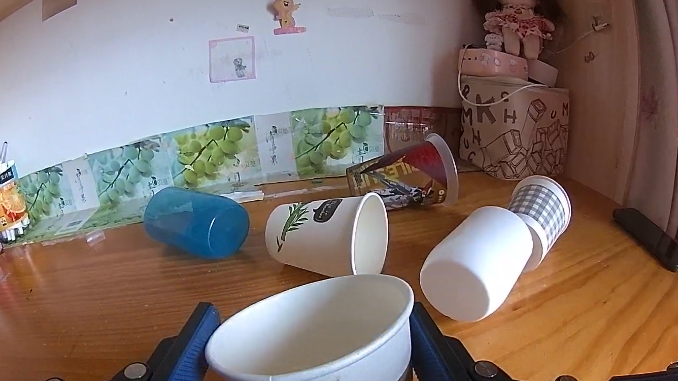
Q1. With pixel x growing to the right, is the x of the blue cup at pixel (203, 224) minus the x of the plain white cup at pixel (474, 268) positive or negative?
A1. negative

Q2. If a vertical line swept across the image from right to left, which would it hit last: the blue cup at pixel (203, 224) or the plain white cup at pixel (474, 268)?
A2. the blue cup

